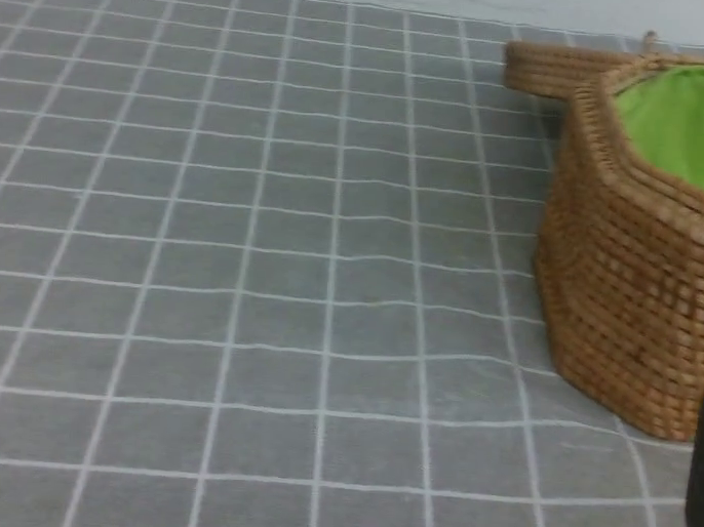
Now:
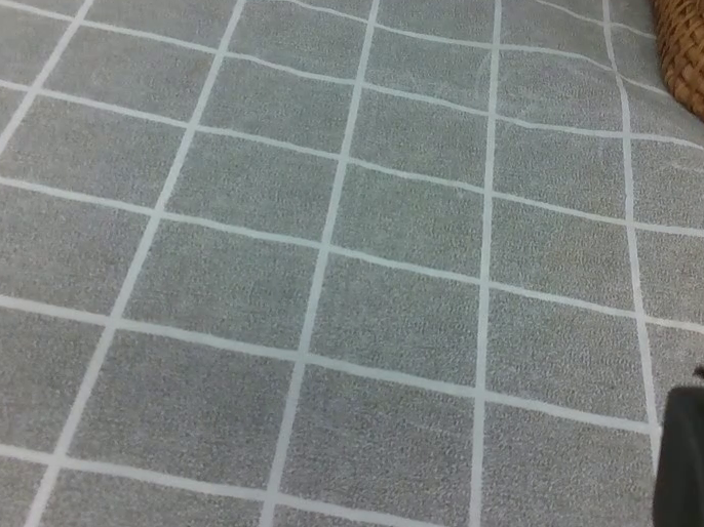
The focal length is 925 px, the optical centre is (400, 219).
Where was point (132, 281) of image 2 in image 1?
out of view
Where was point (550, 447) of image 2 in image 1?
out of view
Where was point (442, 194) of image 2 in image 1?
[393, 500]
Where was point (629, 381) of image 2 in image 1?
out of view
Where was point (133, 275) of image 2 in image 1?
out of view
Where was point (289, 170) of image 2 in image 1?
[278, 501]
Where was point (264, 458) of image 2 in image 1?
out of view
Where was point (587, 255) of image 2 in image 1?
out of view
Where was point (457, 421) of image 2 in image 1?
out of view
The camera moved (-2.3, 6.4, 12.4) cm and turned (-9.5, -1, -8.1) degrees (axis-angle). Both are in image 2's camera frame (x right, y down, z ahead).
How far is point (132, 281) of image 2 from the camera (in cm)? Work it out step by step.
Match in image 1: out of view, so can't triangulate
Depth ≈ 26.5 cm
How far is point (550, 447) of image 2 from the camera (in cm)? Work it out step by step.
Match in image 1: out of view, so can't triangulate
Depth ≈ 25.4 cm
